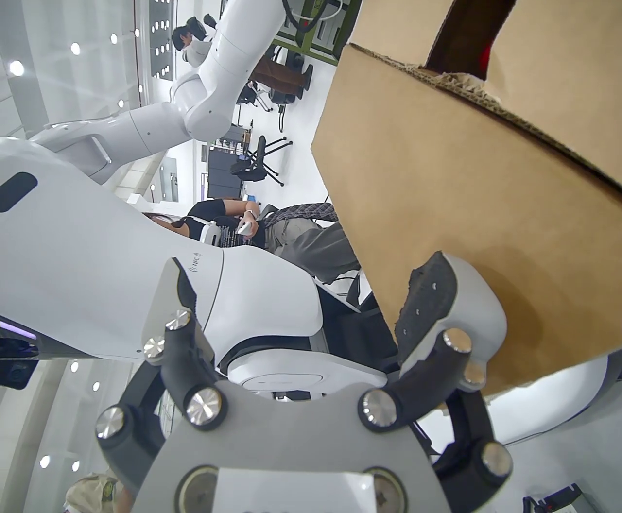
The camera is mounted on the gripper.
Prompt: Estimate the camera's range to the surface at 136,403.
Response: 66 mm

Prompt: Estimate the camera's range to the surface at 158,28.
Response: 4499 mm

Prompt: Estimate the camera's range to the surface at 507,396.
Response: 398 mm

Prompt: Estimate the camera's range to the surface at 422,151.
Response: 134 mm

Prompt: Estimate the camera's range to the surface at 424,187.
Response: 131 mm

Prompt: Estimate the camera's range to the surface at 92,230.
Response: 277 mm

